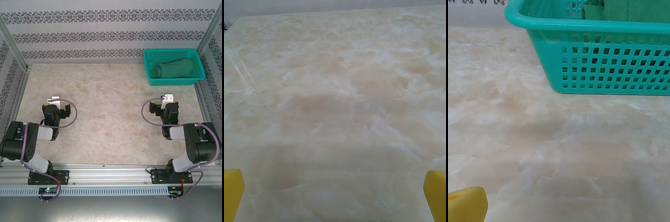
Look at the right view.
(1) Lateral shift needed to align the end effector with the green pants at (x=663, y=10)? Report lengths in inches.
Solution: Right by 3.7 inches
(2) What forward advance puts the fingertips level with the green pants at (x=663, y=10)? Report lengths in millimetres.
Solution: Approx. 193 millimetres
